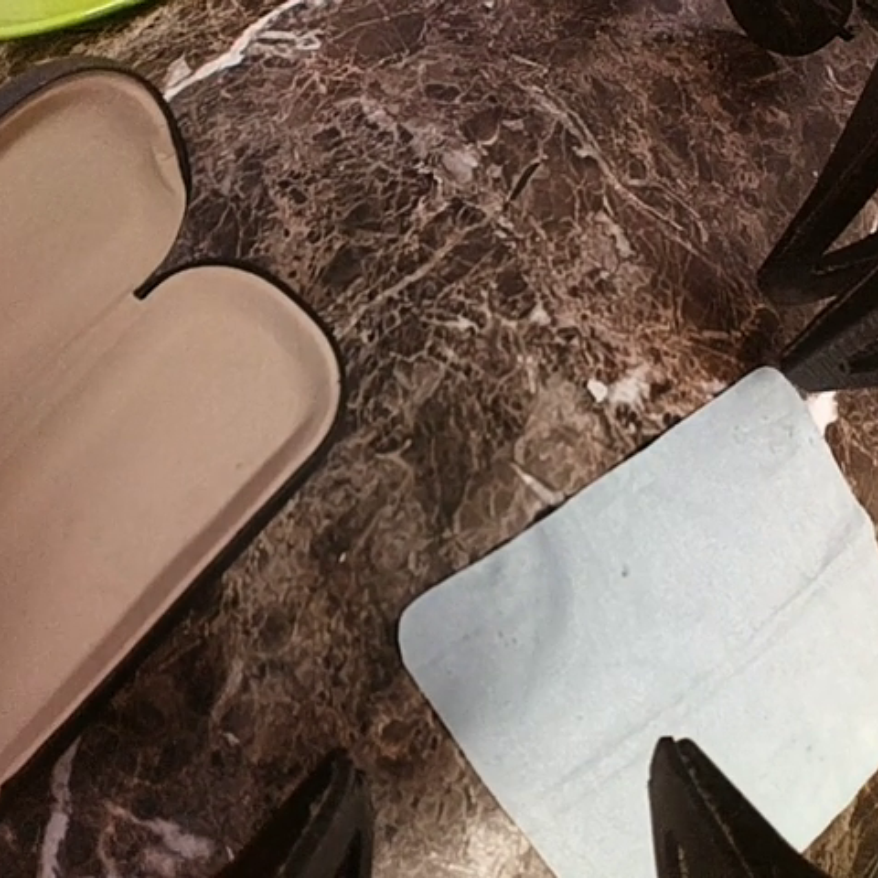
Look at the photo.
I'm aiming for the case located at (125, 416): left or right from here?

From what I can see, left.

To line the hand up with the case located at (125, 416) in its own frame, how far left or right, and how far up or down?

Shift 8.7 cm left and 4.2 cm up.

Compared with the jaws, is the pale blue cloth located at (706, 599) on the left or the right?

My answer: right.

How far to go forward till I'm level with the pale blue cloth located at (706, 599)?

I'd say 6.5 cm.

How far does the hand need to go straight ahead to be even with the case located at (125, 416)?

5.3 cm along the approach axis.

